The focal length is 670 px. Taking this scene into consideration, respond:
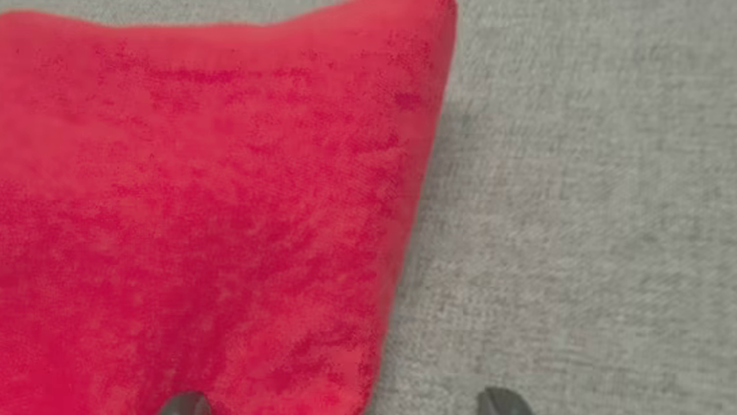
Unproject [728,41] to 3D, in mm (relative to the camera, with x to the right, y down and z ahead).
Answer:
(78, -35, 160)

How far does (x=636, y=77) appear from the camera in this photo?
15.7cm

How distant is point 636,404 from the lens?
0.10 metres

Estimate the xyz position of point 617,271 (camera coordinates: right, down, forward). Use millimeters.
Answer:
(44, 11, 121)

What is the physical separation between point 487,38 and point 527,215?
0.06 meters

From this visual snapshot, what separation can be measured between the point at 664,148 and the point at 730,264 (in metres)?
0.03

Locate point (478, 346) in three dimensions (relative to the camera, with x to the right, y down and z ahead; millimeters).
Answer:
(19, 24, 116)

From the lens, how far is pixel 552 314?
117 millimetres

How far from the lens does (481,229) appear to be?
134 mm

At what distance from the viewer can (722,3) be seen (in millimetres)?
172

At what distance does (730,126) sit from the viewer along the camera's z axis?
0.460 feet

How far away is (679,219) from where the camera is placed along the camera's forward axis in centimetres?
12.6

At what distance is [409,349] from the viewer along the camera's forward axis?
118 millimetres

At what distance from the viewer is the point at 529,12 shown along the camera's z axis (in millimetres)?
183

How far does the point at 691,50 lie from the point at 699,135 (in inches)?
1.15
